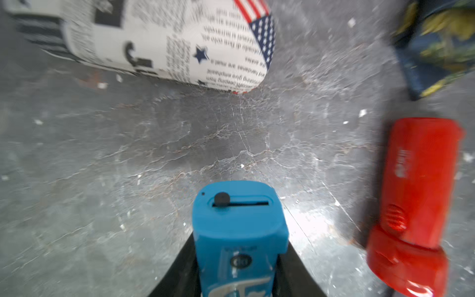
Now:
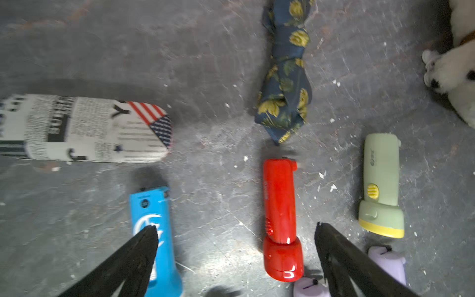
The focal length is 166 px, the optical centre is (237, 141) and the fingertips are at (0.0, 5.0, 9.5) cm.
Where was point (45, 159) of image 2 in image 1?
[90, 59]
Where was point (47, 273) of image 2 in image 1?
[93, 217]
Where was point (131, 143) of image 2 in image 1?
[220, 49]
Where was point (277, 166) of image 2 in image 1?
[429, 129]
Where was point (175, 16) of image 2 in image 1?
out of view
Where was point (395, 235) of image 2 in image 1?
out of view
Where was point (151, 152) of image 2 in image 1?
[247, 71]
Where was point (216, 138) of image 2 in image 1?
[325, 74]
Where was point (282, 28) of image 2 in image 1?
out of view
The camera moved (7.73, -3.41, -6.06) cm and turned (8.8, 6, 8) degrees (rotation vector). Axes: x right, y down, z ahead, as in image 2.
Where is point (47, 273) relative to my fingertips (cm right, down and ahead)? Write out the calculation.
Match in image 1: (93, 217)
Lens distortion: small, but non-square pixels can throw off triangulation
Depth by eye ≈ 17.7 cm
Right of the camera ≈ -20.3 cm
Down from the camera ≈ 13.1 cm
From the fingertips = (right, down, depth) - fingertips = (-20.3, 13.1, 17.7) - (0.0, 5.0, 9.5) = (-20.3, 8.1, 8.2) cm
Would closing now pinch that exact spot? no
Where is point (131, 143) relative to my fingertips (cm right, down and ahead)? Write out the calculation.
Match in image 1: (220, 49)
Lens distortion: small
Without the rotation = (220, 49) rotated by (-8.8, -6, -8) degrees = (194, 83)
Parallax in x = 194 - 131 = 63 px
Pixels from centre = 194 - 237 = -43 px
Depth = (focal length * move right - pixels from centre * move ahead) / parallax = (166 * 7.73 - (-43) * (-6.06)) / 63 = (1283.18 - 260.58) / 63 = 1022.6 / 63 = 16.2 cm
Right of the camera = (x - centre x) * depth / focal length = (131 - 237) * 16.2 / 166 = -10.3 cm
Down from the camera = (y - centre y) * depth / focal length = (143 - 141) * 16.2 / 166 = 0.2 cm
From the fingertips = (right, down, depth) - fingertips = (-10.3, 0.2, 16.2) - (0.0, 5.0, 9.5) = (-10.3, -4.8, 6.7) cm
Would closing now pinch that exact spot? no
